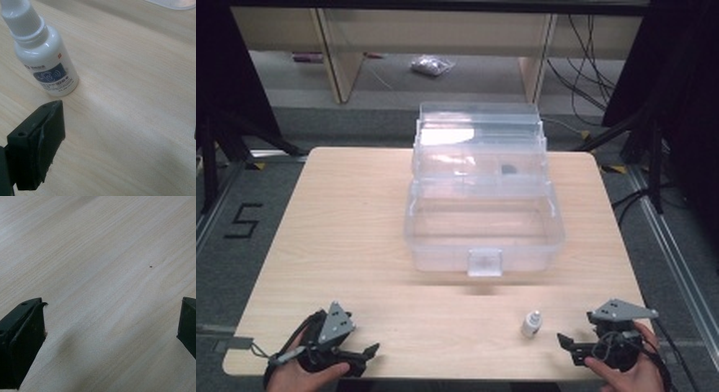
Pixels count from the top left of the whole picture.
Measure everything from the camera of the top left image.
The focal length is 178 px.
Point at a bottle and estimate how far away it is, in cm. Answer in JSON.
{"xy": [42, 50], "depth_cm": 10.3}
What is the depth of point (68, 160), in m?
0.124
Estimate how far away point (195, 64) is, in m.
0.153
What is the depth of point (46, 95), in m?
0.149
